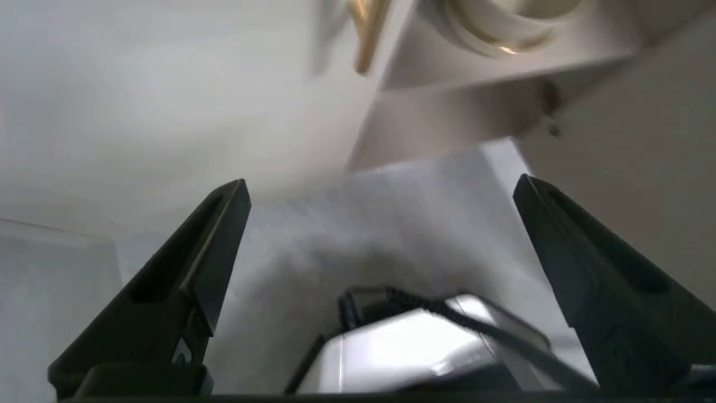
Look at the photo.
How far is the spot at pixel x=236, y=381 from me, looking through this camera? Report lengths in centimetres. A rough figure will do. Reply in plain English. From where the picture was taken, the spot at pixel x=236, y=381 is about 69cm away.
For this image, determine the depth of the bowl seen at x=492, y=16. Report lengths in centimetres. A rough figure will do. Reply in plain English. The z-distance from the camera to the bowl seen at x=492, y=16 is 39cm.
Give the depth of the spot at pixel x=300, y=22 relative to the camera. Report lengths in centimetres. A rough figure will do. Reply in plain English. Relative to the camera, the spot at pixel x=300, y=22 sits at a depth of 22cm.
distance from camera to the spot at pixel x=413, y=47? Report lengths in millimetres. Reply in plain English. The distance from the camera to the spot at pixel x=413, y=47 is 416mm.
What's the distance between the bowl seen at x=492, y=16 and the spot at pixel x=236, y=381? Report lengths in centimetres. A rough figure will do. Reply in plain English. Measured in 3D, the distance from the bowl seen at x=492, y=16 to the spot at pixel x=236, y=381 is 72cm.
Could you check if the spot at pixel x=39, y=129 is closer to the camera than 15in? yes
